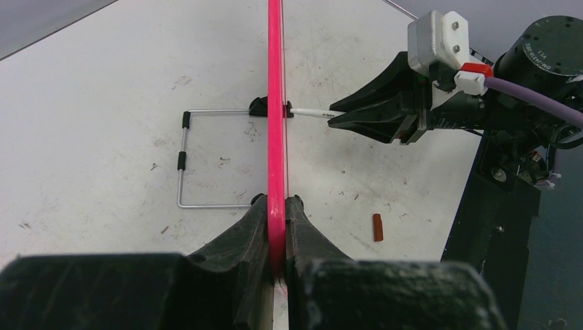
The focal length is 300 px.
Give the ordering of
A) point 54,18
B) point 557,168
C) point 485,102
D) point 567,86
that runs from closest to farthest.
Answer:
1. point 567,86
2. point 485,102
3. point 54,18
4. point 557,168

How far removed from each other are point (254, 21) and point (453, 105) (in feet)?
1.424

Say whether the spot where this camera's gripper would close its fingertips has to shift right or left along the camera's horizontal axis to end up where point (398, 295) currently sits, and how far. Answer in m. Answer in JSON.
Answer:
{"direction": "right", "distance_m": 0.017}

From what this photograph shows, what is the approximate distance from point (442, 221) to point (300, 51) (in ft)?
1.294

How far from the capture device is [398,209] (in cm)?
46.4

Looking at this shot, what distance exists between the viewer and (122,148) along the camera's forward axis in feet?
1.354

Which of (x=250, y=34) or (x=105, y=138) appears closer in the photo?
(x=105, y=138)

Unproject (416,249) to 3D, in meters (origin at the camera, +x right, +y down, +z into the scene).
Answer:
(0.188, 0.121, 0.441)

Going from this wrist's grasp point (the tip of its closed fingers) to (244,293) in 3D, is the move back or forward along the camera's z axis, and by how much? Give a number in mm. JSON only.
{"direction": "back", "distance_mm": 91}

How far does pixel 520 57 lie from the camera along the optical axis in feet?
0.746

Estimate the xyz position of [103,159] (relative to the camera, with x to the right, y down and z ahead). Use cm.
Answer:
(-25.3, -1.3, 40.1)

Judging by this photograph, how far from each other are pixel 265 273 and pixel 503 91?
0.703ft

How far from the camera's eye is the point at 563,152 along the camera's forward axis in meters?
0.607

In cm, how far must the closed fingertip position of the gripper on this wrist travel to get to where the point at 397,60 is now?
21.7

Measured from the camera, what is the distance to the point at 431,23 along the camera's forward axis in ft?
0.724

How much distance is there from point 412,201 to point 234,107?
32.4cm

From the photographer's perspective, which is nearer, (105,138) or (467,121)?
(467,121)

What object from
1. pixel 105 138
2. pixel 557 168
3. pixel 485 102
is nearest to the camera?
pixel 485 102

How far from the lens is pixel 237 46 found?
543 millimetres

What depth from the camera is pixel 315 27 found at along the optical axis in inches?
24.03

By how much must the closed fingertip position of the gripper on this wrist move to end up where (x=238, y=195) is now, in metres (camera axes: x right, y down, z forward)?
(-0.066, 0.021, 0.269)

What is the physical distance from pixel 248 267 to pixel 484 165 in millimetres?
599

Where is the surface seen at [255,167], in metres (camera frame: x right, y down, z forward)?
(-0.051, -0.002, 0.443)

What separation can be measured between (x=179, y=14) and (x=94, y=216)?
393 millimetres

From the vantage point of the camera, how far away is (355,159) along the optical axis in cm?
48.8

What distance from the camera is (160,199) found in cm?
39.4

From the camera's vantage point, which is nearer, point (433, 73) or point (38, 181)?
point (433, 73)
